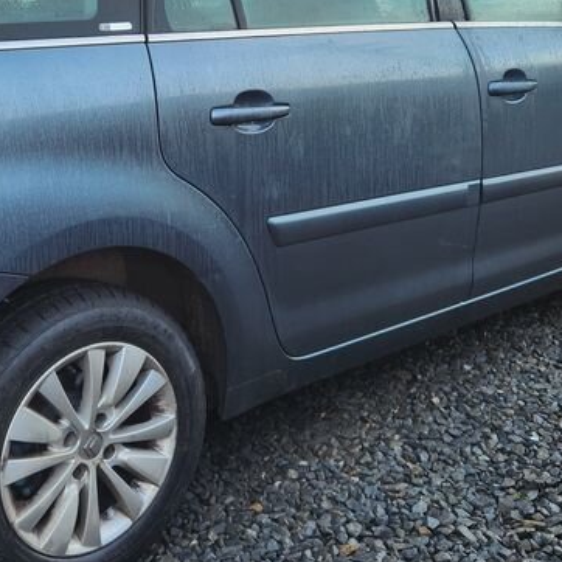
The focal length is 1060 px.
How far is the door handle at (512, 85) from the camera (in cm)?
294.8
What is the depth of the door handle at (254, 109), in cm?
232.8
